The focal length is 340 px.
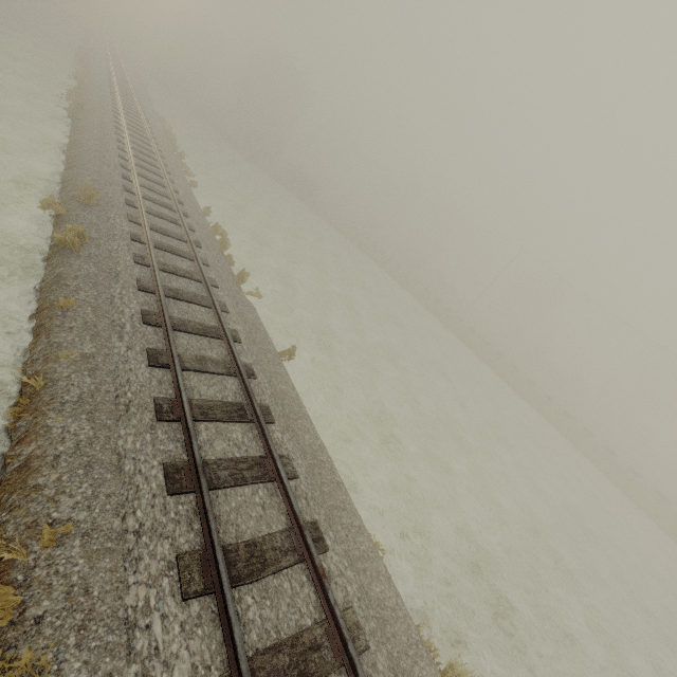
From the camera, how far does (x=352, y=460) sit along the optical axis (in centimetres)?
1034

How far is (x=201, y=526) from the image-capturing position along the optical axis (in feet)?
16.3

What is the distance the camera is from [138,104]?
28.2 metres

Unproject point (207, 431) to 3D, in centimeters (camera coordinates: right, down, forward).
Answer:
(-249, 176, 645)

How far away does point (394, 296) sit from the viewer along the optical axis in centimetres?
3419

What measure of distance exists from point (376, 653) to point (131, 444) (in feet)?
16.1

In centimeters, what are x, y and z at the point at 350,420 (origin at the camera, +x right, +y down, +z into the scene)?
(43, 293, 1208)

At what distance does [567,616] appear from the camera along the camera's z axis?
1009cm

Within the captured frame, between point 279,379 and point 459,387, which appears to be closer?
point 279,379

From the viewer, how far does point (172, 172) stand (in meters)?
18.9

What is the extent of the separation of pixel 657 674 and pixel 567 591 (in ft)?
9.63

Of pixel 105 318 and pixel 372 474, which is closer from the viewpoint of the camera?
pixel 105 318

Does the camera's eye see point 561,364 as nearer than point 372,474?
No

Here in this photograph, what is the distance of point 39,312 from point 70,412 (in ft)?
10.2

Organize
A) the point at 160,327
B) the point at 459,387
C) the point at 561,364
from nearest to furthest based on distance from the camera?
the point at 160,327, the point at 459,387, the point at 561,364

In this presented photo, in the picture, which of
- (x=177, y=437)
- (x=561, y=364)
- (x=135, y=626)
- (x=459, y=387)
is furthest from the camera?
(x=561, y=364)

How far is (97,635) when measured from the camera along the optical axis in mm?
3666

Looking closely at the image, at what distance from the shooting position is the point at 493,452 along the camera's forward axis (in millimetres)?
17047
